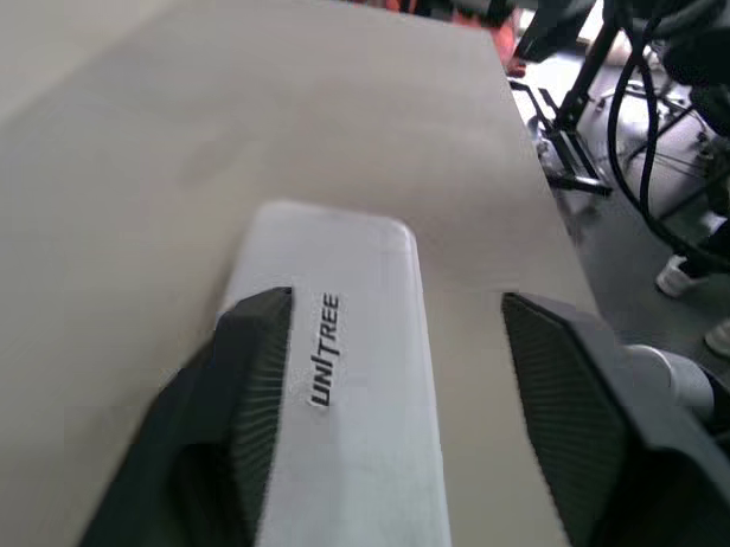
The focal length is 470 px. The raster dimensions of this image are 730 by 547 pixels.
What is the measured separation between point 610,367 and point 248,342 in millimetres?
54

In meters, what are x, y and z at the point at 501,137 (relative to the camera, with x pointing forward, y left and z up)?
(0.435, -0.127, 0.127)

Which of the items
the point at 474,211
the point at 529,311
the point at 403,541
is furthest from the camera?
the point at 474,211

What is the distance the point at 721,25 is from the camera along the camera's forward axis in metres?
0.29

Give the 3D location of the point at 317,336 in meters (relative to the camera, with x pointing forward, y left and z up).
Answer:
(0.175, 0.018, -0.024)

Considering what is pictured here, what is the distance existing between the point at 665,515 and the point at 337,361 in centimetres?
11.5

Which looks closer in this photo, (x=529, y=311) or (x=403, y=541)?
(x=529, y=311)

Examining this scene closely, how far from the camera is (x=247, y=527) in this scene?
0.225 ft

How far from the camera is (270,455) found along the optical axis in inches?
3.05

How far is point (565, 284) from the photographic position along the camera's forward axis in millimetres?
290

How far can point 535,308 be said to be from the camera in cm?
8.8

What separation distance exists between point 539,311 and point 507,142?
14.90 inches

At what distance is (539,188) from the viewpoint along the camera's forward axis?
0.38 meters

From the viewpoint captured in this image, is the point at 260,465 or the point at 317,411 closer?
the point at 260,465

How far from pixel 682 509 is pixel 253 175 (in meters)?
0.29

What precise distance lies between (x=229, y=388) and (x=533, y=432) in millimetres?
56

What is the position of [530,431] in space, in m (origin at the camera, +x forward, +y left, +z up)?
(0.088, -0.031, -0.030)

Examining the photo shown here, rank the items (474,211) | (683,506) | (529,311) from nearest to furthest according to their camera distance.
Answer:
(683,506) → (529,311) → (474,211)

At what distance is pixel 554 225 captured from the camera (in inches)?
13.36

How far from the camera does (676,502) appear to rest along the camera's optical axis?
0.07 metres

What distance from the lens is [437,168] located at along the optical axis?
37.2 cm

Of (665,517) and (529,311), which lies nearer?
(665,517)
